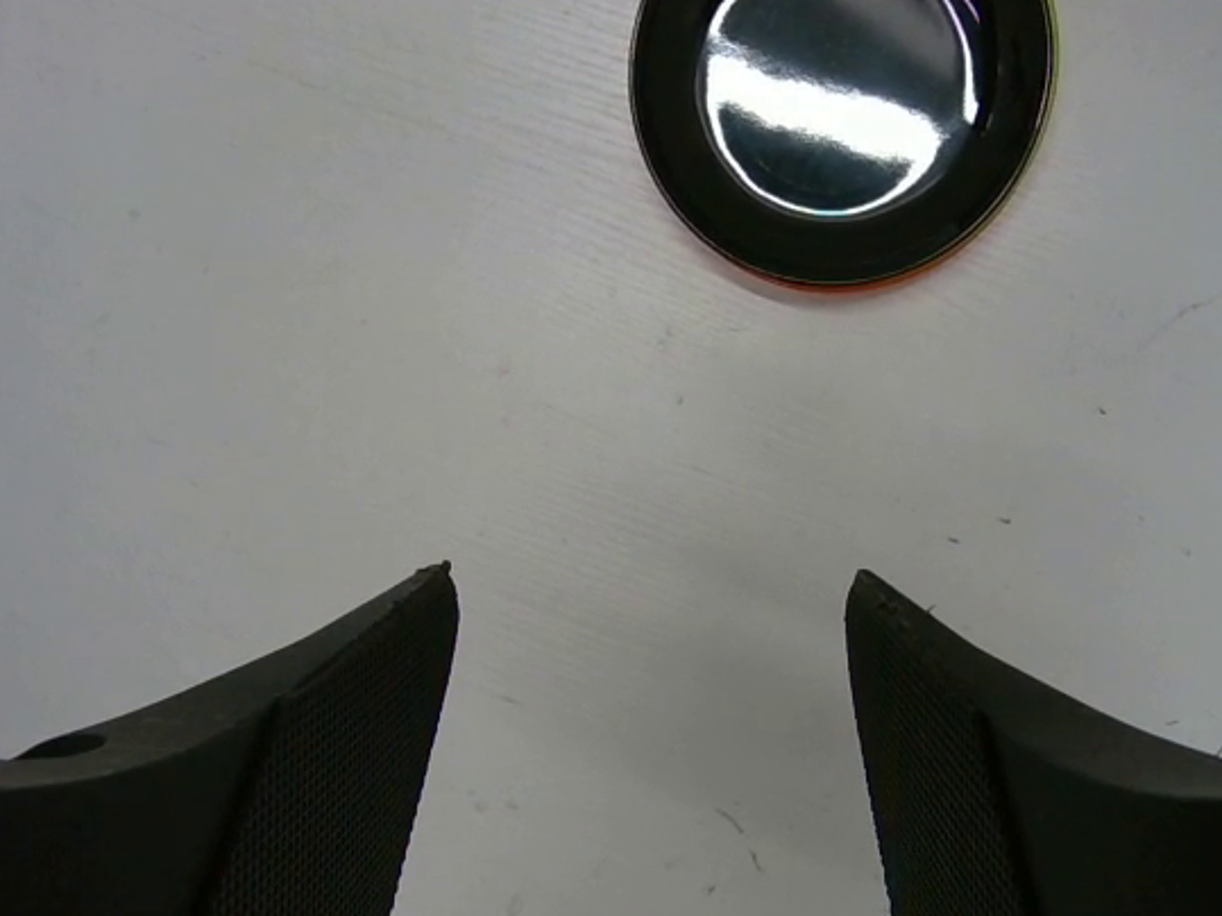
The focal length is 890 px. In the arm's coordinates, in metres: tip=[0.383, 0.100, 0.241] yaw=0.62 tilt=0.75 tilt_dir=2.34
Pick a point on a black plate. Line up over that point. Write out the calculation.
Black plate: pixel (844, 103)
Going straight down, the gripper lands at: (743, 453)
Error right in the picture ≈ 0.037 m
Error up in the picture ≈ 0.136 m
Picture right, in the arm's axes = (cos(yaw), sin(yaw)) = (cos(0.62), sin(0.62)) = (0.814, 0.581)
Picture up, in the arm's axes = (-sin(yaw), cos(yaw)) = (-0.581, 0.814)
Move = error right × picture right + error up × picture up = 0.037 × (0.814, 0.581) + 0.136 × (-0.581, 0.814) = (-0.049, 0.132) m
Goal = tip + move = (0.383, 0.100) + (-0.049, 0.132) = (0.334, 0.232) m
Distance to move = √((-0.049)² + 0.132²) = 0.141 m
Lined up before moving (within 0.02 m)? 0.141 ≥ 0.02, so no
